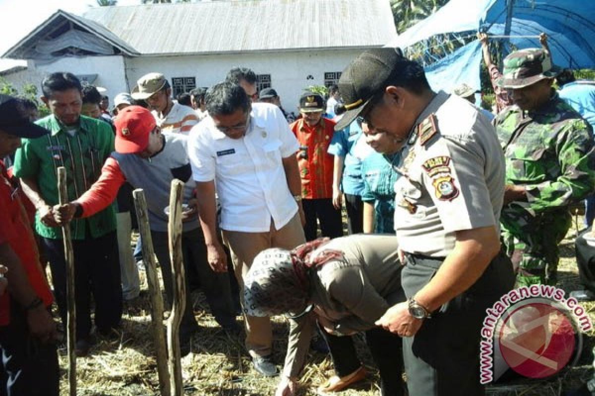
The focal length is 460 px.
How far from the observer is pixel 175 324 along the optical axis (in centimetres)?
223

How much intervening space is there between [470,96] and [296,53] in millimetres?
17922

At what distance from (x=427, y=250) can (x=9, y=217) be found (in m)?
1.83

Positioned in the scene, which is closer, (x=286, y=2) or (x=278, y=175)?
(x=278, y=175)

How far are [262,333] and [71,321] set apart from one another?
1.23 meters

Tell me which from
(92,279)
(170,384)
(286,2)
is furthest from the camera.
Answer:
(286,2)

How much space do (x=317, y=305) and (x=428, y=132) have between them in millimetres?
1053

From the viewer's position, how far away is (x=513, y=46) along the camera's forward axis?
697cm

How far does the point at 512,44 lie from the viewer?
23.3ft

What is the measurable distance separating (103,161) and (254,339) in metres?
1.77

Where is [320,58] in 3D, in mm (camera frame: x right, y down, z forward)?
(1050, -6493, 21500)

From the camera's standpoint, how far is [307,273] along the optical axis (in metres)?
2.15

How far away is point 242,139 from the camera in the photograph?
9.73 feet

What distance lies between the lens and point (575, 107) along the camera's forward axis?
506 cm

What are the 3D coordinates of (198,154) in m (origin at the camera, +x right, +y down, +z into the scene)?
(-0.63, -0.28, 2.96)

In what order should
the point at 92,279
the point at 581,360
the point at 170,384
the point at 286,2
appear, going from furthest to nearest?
1. the point at 286,2
2. the point at 92,279
3. the point at 581,360
4. the point at 170,384

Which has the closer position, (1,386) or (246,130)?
(1,386)

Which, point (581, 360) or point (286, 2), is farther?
point (286, 2)

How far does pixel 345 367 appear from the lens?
2930 mm

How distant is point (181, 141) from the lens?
11.0ft

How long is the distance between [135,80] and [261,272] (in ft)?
72.1

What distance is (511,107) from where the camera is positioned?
3049 mm

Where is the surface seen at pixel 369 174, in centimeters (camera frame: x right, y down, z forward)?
(51, -16, 329)
